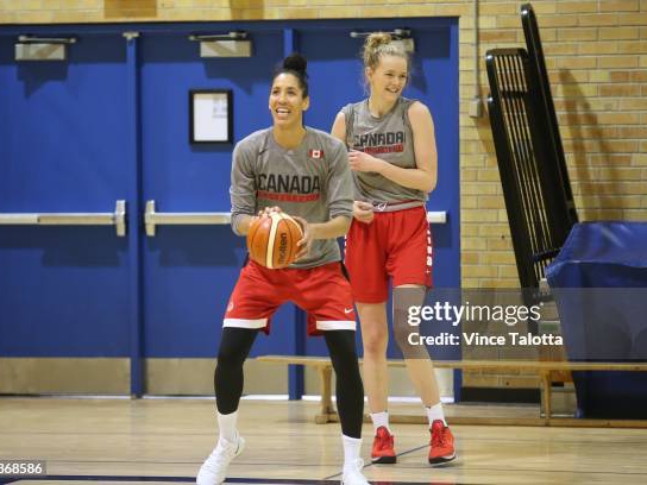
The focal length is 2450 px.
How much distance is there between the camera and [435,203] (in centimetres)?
1532

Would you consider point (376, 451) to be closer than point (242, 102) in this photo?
Yes

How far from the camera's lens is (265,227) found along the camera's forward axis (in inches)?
333

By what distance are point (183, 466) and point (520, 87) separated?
176 inches

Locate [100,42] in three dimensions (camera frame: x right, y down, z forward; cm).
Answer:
(-144, -129, 1582)

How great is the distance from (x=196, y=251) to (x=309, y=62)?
1.42m

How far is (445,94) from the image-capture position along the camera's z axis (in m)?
15.3

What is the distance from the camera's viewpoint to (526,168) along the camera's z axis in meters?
13.7

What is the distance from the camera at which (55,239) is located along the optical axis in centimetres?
1595

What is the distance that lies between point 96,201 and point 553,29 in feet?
10.6

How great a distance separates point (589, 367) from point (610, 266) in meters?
0.52

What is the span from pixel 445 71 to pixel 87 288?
2749 mm

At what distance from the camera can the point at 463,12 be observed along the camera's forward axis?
14.8 metres

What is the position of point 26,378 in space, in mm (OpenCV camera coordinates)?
(-1945, 893, 16068)

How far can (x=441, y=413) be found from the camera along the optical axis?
10423 millimetres

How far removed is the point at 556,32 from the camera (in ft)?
48.1

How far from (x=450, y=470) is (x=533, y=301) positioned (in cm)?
327

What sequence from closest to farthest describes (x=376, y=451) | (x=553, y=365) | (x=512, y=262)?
(x=376, y=451)
(x=553, y=365)
(x=512, y=262)

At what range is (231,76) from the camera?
1564 cm

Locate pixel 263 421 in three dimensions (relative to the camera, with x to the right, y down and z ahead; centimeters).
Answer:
(-33, 100, 1366)

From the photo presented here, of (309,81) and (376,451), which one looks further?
(309,81)

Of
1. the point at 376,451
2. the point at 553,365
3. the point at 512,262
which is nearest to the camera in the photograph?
the point at 376,451

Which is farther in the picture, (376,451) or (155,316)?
(155,316)
